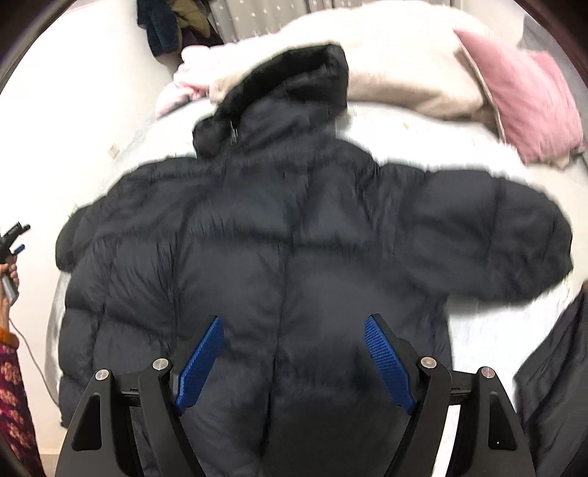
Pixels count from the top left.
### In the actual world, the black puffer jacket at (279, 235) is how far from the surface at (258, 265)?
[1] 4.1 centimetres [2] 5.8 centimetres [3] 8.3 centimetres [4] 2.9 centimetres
1

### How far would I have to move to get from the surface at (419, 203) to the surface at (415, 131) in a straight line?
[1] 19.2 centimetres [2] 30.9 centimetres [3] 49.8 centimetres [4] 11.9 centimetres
2

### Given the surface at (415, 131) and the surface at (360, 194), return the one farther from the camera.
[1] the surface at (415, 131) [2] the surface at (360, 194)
1

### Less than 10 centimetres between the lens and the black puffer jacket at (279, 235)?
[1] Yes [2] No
2

